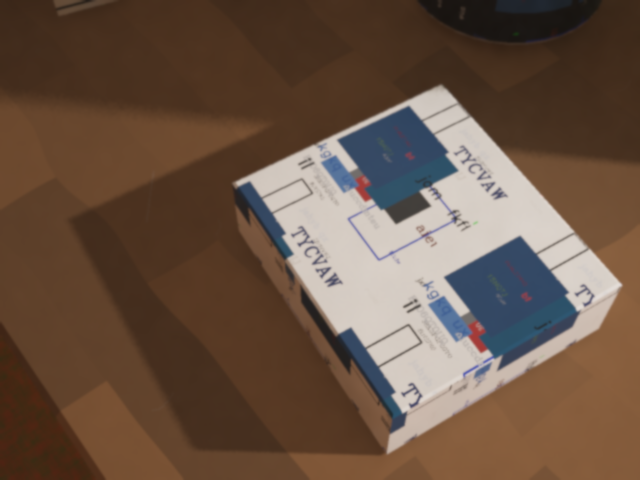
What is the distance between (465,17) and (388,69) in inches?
1.25

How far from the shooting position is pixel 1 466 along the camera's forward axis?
2.895ft

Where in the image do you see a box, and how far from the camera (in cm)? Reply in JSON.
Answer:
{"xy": [420, 263], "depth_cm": 24.7}

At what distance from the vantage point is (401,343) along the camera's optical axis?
234 millimetres

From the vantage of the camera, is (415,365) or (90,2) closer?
(415,365)

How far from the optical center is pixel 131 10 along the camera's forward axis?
1.109 feet

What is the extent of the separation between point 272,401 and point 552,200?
110 mm

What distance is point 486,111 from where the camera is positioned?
311mm

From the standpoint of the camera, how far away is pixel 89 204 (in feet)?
0.955

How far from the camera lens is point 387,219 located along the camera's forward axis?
25.5 centimetres

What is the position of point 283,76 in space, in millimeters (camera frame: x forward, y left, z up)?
(320, 13, 57)

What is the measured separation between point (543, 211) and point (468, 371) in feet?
0.179

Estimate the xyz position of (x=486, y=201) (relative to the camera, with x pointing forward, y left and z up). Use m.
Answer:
(0.258, -0.047, 0.011)

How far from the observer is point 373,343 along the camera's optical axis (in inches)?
9.23

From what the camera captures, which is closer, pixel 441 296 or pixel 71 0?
pixel 441 296

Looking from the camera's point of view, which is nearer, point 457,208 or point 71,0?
point 457,208

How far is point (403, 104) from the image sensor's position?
278 mm
